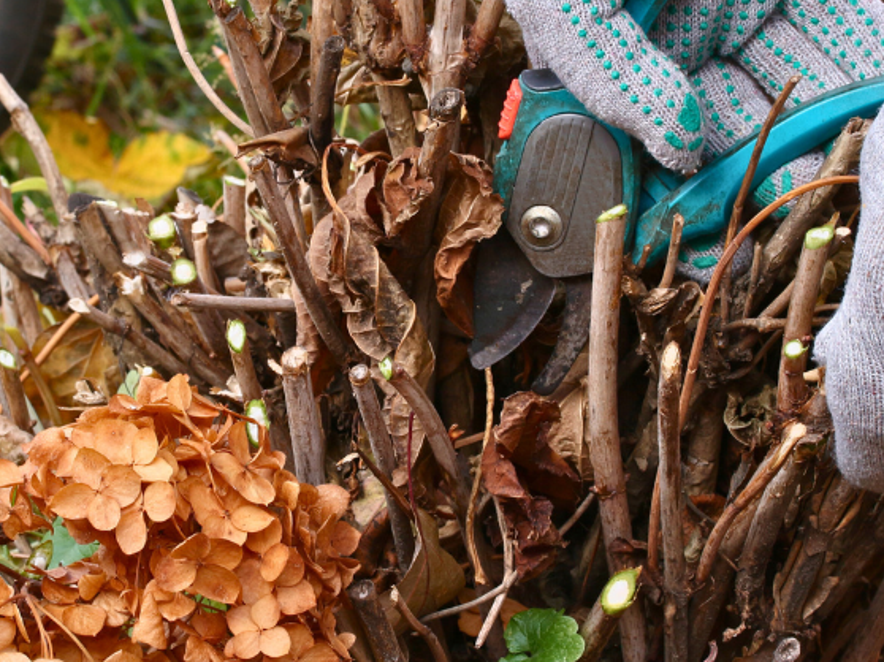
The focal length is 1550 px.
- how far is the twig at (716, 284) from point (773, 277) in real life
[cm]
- About 4.8 cm, straight-line.
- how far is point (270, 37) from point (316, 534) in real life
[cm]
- About 17.9 cm, straight-line.
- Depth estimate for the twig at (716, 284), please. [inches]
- Close to 20.3 in.
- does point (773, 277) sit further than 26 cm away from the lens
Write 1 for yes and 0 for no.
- 1
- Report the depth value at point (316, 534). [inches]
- Its depth is about 19.5 in.
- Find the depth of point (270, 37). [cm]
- 55.5 cm from the camera.
